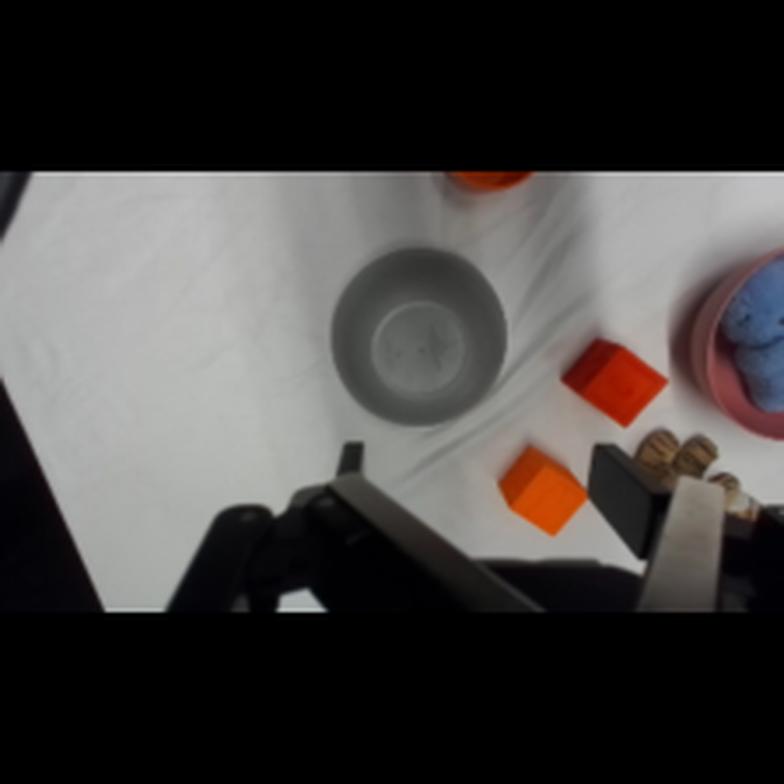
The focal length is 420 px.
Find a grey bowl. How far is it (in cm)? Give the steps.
Location: (418, 337)
Edges: (357, 399), (481, 276)
Span in the image = sqrt((481 - 357)^2 + (399 - 276)^2) = 175 px
Real span ≈ 16.4 cm
Depth = focal length * real span / span in the image = 420 * 16.4 / 175 = 39.4 cm
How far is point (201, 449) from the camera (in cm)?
45.9
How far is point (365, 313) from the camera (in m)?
0.369
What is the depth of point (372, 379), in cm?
37.7
